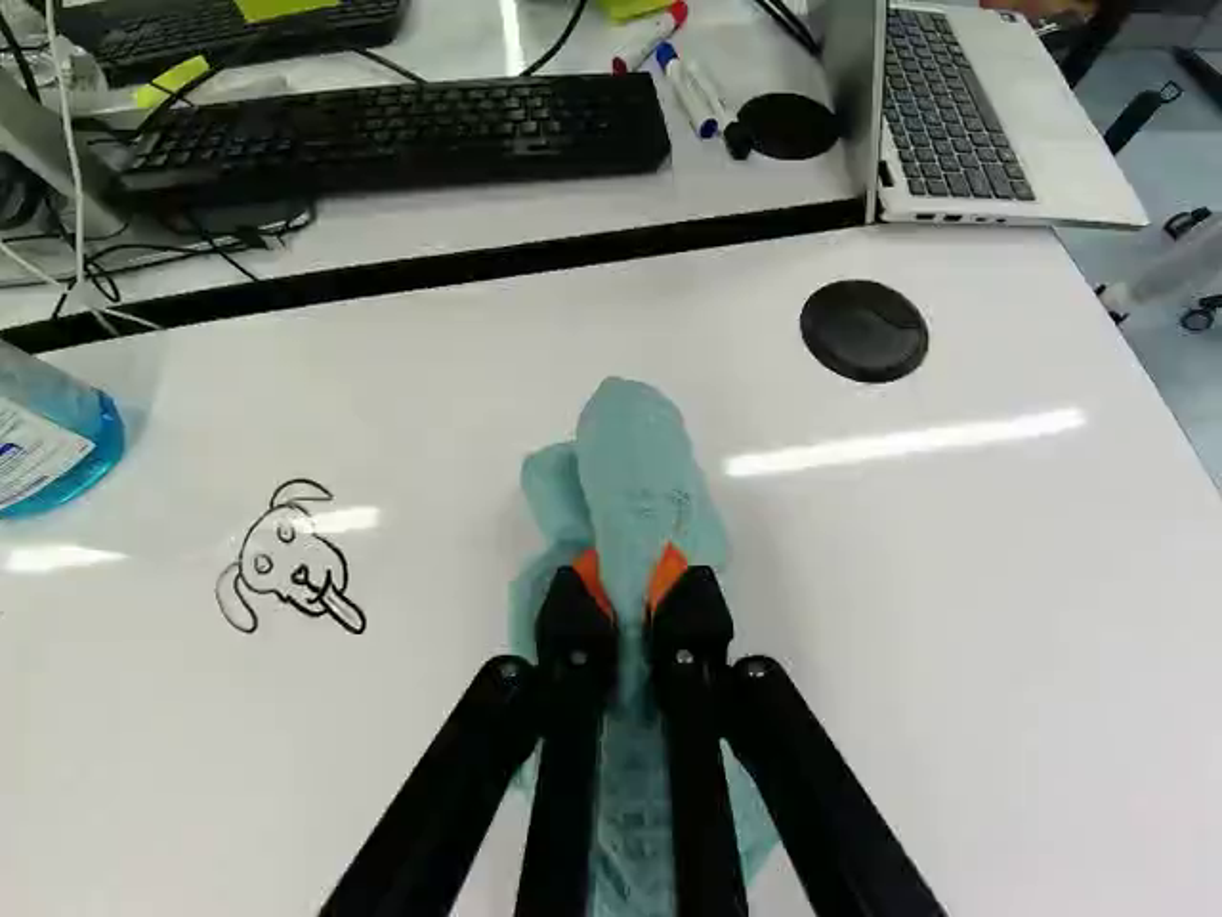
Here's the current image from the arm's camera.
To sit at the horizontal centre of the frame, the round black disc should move left.
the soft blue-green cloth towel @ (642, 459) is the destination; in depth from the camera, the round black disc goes closer
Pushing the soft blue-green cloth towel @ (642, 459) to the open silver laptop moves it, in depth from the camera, farther
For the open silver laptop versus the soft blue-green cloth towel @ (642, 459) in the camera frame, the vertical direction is up.
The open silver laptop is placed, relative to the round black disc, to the right in this shot.
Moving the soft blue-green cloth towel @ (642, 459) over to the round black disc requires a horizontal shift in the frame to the right.
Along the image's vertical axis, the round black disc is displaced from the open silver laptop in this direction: down.
